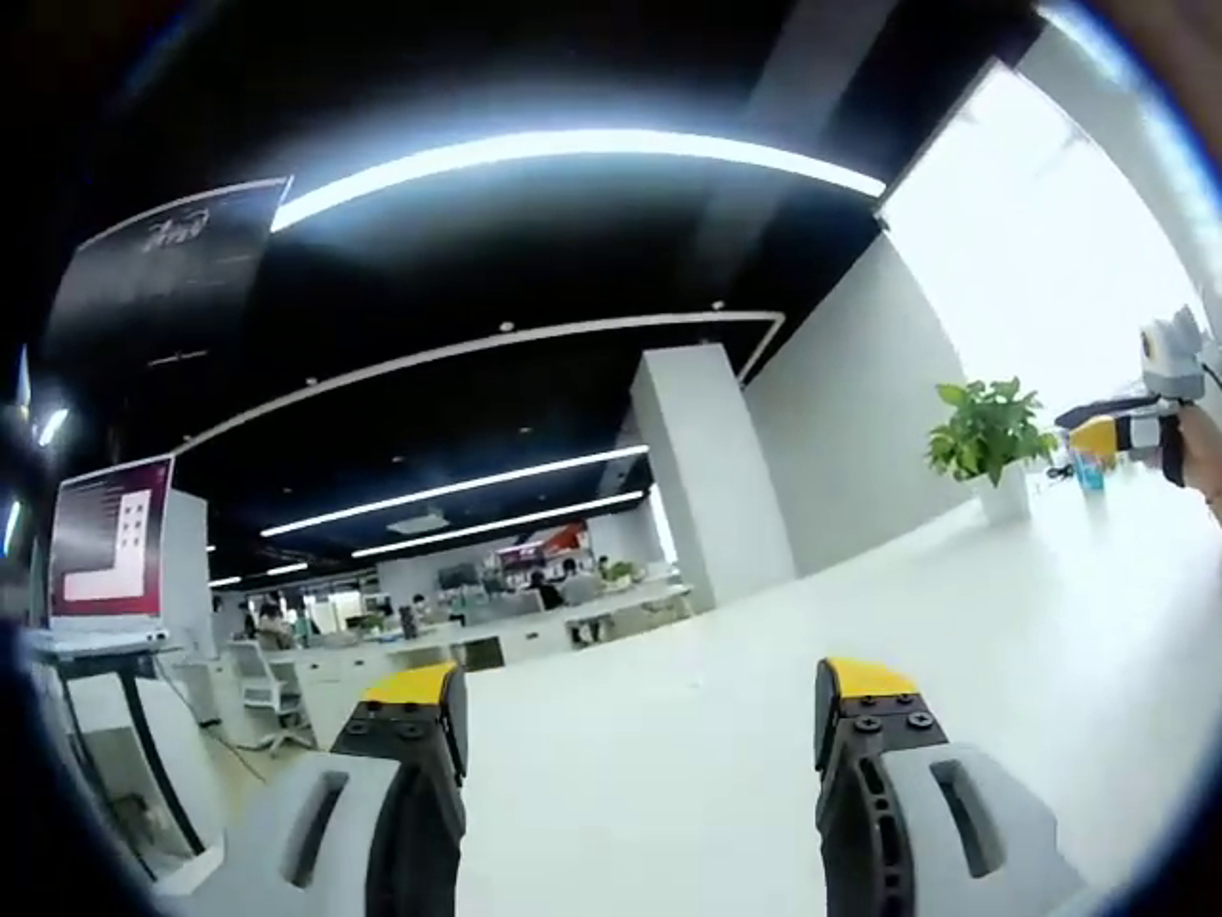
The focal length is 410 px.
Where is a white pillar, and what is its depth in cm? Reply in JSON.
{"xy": [707, 457], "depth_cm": 322.6}
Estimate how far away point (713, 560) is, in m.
2.985
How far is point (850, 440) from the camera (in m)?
3.012
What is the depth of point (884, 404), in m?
2.595
